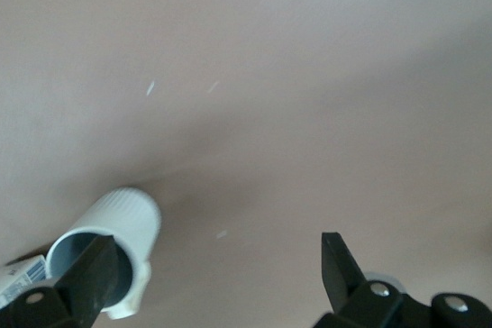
<question>how much distance between gripper fingers and the cup at [125, 214]</question>
<answer>around 20.0cm</answer>
